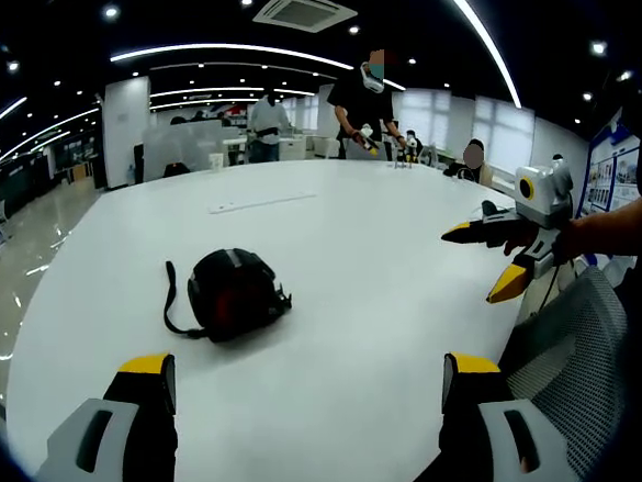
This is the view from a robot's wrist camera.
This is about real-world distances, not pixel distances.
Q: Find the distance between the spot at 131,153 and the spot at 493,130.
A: 823.7 cm
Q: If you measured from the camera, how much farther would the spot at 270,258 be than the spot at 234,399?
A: 20.4 cm
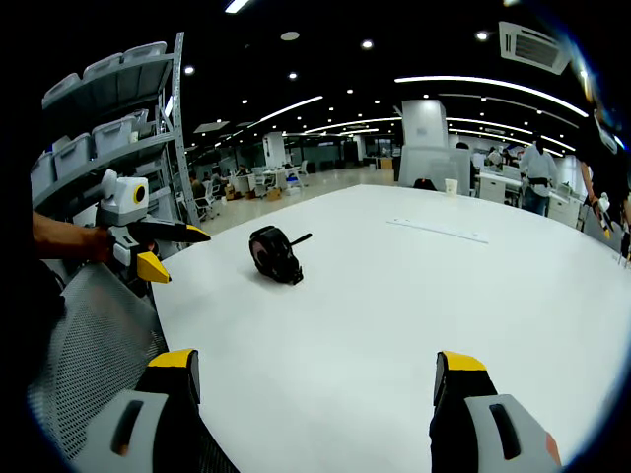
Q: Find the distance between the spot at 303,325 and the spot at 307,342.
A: 2.9 cm
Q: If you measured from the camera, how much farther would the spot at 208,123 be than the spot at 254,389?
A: 407.5 cm
